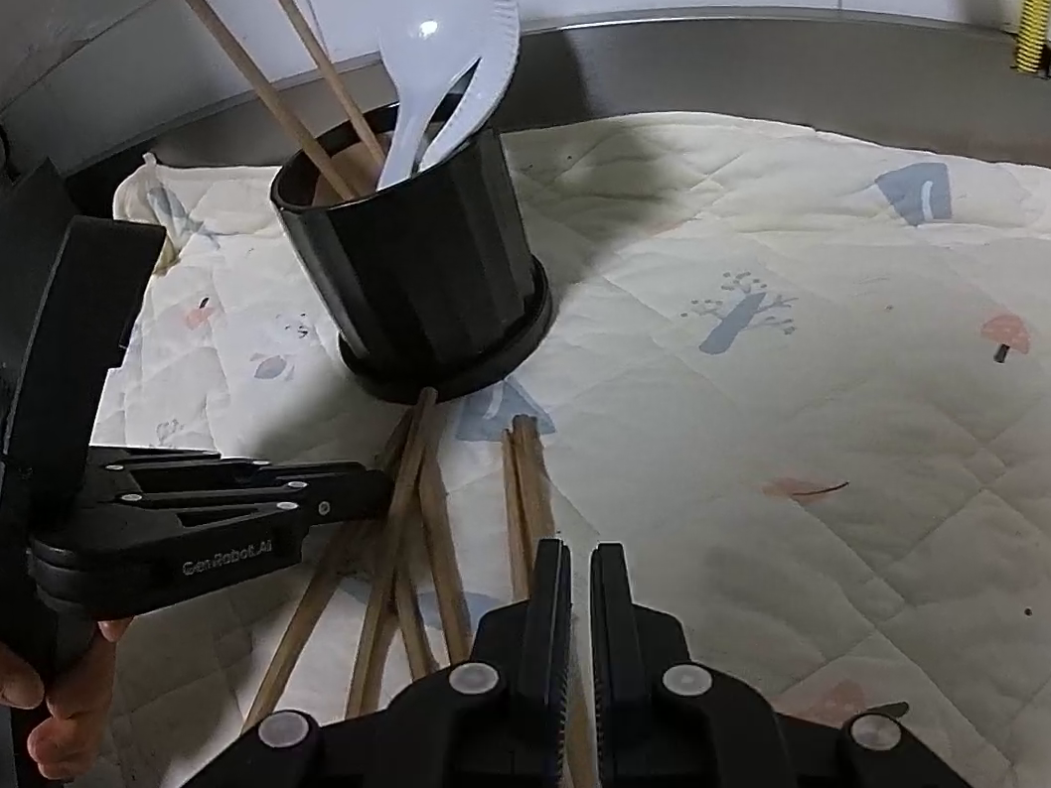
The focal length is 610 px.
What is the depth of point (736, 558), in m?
0.207
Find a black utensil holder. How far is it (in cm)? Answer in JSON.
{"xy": [425, 272], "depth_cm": 23.5}
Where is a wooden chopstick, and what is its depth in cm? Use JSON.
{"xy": [525, 433], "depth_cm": 25.7}
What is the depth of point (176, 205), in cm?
41.2
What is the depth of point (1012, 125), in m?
0.276
